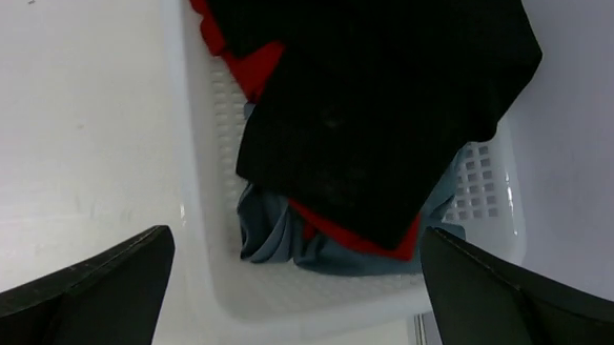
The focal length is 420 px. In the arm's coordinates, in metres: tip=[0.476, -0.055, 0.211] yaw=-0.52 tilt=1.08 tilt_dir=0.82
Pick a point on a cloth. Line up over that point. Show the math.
Cloth: pixel (400, 18)
Spot straight below the gripper: (200, 245)
Gap right in the picture ≈ 0.108 m
Gap up in the picture ≈ 0.152 m
Picture right, in the arm's axes = (cos(yaw), sin(yaw)) = (cos(-0.52), sin(-0.52)) = (0.868, -0.497)
Picture up, in the arm's axes = (-sin(yaw), cos(yaw)) = (0.497, 0.868)
Move = gap right * picture right + gap up * picture up = 0.108 * (0.868, -0.497) + 0.152 * (0.497, 0.868) = (0.169, 0.078) m
New position = tip + move = (0.476, -0.055) + (0.169, 0.078) = (0.645, 0.023) m
Length of the move = sqrt(0.169^2 + 0.078^2) = 0.186 m
Lined up to begin with (within 0.02 m)? 0.186 >= 0.02, so no
